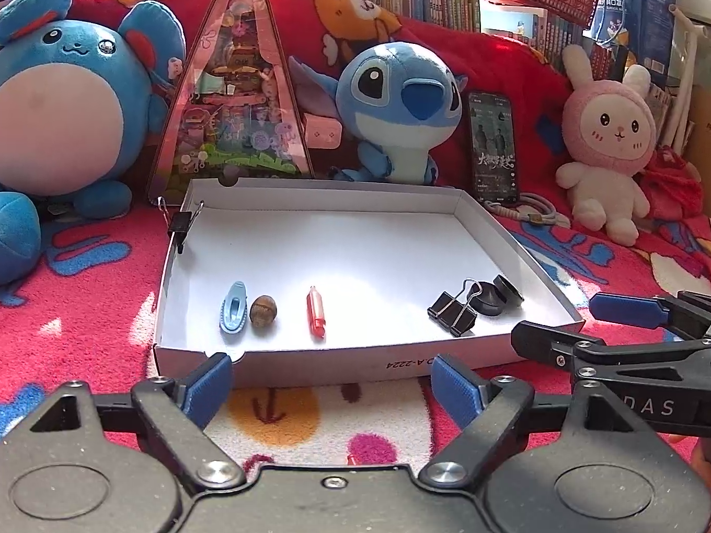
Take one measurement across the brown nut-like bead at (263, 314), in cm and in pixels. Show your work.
Real span: about 2.0 cm
Edge pixels: (263, 295), (263, 327)
Apparent span = 327 - 295 = 32 px
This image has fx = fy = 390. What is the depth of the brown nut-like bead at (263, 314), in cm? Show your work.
Depth = focal length * real span / apparent span = 390 * 2.0 / 32 = 24.4 cm
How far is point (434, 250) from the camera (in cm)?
36.7
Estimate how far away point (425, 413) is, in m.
0.214
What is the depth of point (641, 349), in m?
0.117
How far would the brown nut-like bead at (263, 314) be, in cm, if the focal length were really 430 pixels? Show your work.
Depth = focal length * real span / apparent span = 430 * 2.0 / 32 = 26.9 cm
